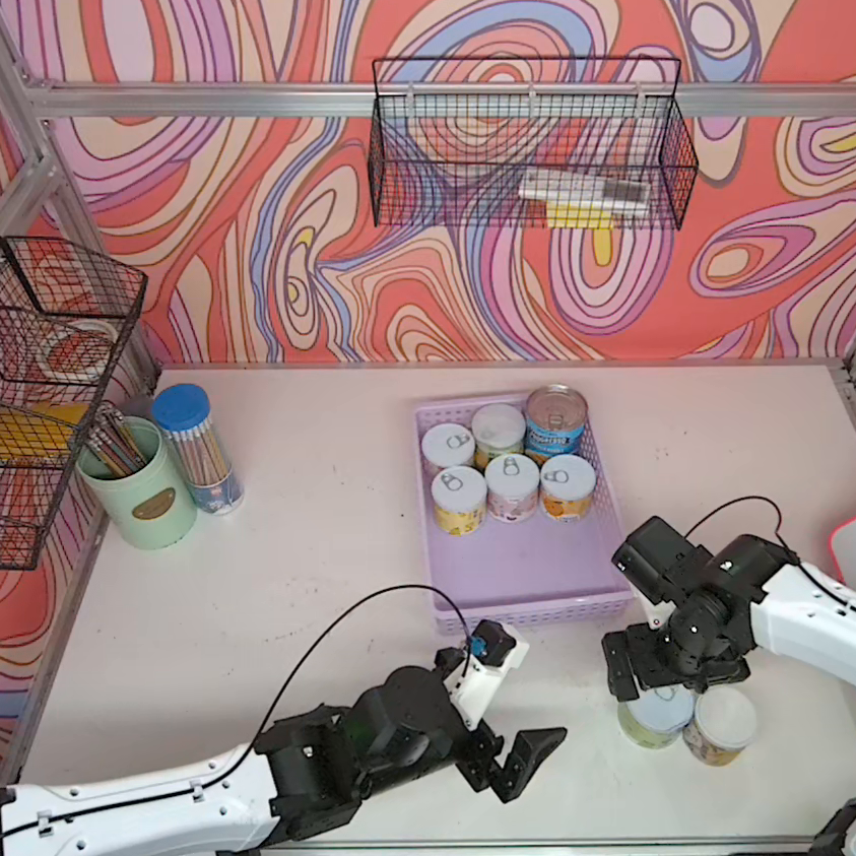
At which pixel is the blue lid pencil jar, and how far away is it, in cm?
(183, 414), 90.1 cm
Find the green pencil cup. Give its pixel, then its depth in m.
(126, 466), 0.937 m
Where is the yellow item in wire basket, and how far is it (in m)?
(38, 433), 0.725 m
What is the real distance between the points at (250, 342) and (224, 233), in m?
0.207
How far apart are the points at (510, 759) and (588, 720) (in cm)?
24.3
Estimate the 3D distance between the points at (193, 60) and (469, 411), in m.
0.561
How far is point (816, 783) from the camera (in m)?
0.843
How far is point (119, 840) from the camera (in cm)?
48.0
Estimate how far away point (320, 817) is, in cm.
57.2
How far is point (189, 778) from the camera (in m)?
0.531
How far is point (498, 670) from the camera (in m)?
0.660
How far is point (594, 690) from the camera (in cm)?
88.6
